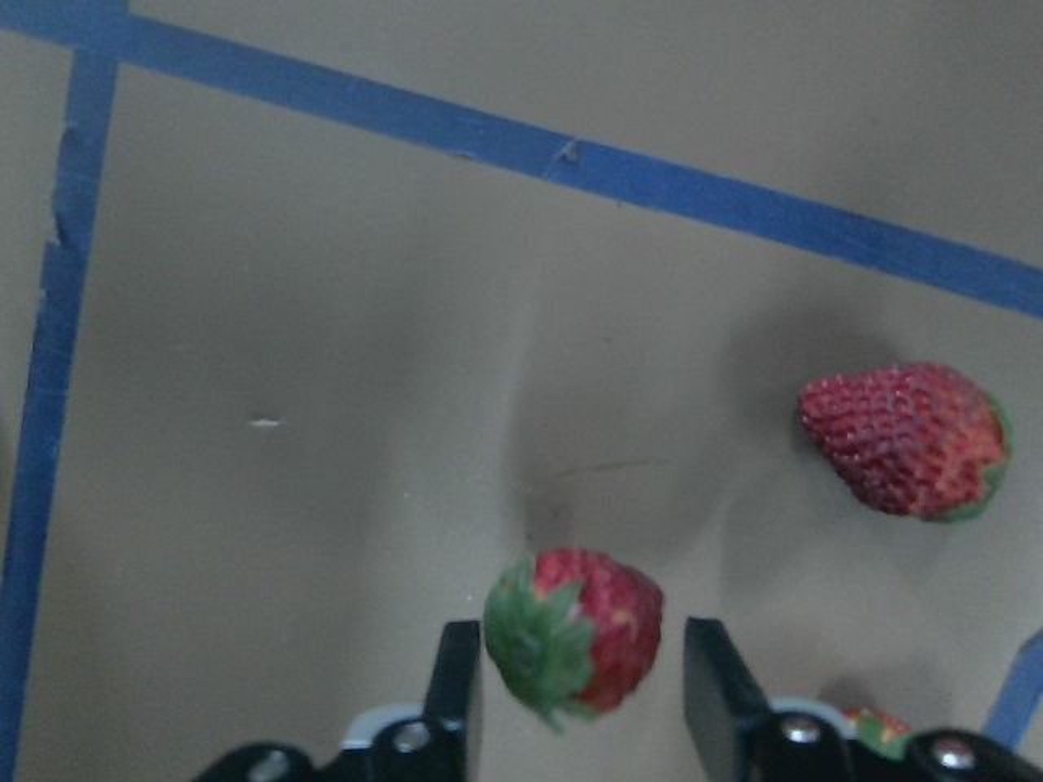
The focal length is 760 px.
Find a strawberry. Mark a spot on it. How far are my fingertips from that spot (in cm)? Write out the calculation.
Where the fingertips would meet: pixel (581, 666), depth ≈ 16.0 cm
Strawberry: pixel (918, 440), depth ≈ 13.8 cm
Ahead = object depth - fingertip depth = 13.8 - 16.0 = -2.2 cm
Right of the fingertips ≈ 6.0 cm
Down from the fingertips ≈ -4.9 cm
Distance = √(ahead² + right² + down²) = √((-2.2)² + 6.0² + (-4.9)²) = 8.1 cm
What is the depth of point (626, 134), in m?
0.15
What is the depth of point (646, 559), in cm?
17.4
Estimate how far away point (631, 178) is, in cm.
15.7
